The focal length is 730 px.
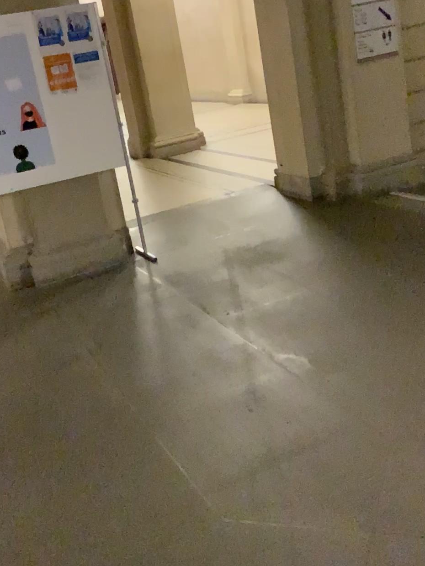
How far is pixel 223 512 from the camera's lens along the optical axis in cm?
256

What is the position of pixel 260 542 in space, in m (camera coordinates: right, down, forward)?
(0.15, 0.83, 2.39)

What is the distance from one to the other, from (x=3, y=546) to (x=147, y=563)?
562 mm

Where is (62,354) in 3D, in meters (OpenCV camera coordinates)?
(-0.84, 0.40, 4.13)

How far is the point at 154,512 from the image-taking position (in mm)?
2637

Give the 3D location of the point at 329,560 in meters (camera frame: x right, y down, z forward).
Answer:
(0.35, 0.83, 2.26)

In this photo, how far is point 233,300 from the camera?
4.46 m

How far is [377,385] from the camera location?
10.5 feet

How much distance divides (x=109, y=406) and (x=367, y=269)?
1.92m

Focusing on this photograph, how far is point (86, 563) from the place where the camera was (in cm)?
245

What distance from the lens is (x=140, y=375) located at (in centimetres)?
370

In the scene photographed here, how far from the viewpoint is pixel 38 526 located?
269cm

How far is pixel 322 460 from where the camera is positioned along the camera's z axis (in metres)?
2.75

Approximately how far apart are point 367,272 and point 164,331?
4.28 feet

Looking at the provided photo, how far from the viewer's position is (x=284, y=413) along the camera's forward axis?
123 inches
